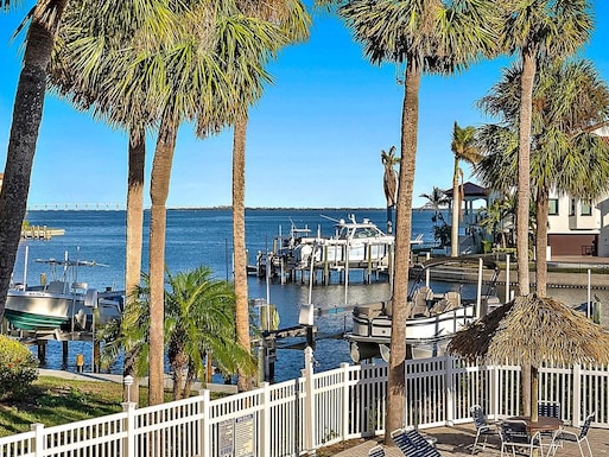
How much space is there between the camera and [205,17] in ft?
38.4

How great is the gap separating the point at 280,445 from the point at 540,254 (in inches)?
419

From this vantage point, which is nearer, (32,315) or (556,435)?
(556,435)

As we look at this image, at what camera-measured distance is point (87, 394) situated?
67.8 feet

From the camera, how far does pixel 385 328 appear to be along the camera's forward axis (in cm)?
2901

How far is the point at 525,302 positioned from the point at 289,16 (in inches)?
297

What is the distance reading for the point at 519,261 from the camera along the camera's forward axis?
62.6ft

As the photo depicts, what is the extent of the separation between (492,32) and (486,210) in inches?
2279

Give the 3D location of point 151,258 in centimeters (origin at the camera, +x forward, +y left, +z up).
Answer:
(1344, 231, -45)

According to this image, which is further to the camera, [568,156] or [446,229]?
[446,229]

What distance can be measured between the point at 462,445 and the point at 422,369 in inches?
66.8

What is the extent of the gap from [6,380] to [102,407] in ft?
6.84

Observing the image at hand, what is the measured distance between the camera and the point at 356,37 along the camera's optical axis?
1510 centimetres

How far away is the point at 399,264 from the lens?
14734 mm

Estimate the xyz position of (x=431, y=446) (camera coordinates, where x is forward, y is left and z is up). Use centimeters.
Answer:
(1191, -172, -295)

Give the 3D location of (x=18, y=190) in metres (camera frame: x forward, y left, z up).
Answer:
(7.23, 2.32, 0.31)

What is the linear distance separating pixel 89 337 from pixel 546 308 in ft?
80.7

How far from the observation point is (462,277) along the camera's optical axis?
61781 millimetres

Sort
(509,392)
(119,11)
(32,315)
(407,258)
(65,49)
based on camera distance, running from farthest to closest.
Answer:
(32,315) → (509,392) → (407,258) → (65,49) → (119,11)

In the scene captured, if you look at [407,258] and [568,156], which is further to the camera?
[568,156]

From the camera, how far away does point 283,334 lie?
31750 millimetres

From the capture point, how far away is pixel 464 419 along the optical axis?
16696 millimetres

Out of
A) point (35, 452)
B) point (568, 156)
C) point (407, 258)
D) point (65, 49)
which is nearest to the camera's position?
point (35, 452)
